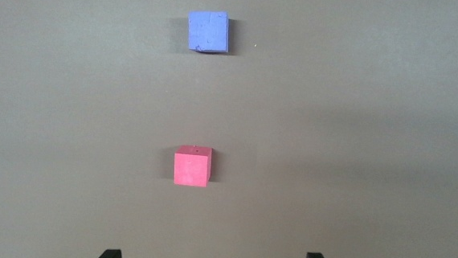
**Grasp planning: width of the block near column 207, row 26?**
Approximately 6.2cm

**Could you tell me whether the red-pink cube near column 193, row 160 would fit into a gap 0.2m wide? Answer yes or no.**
Yes

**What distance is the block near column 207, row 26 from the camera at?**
Approximately 49.9cm

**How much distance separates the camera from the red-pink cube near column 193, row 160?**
Approximately 56.0cm

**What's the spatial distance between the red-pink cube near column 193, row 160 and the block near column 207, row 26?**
Approximately 22.8cm

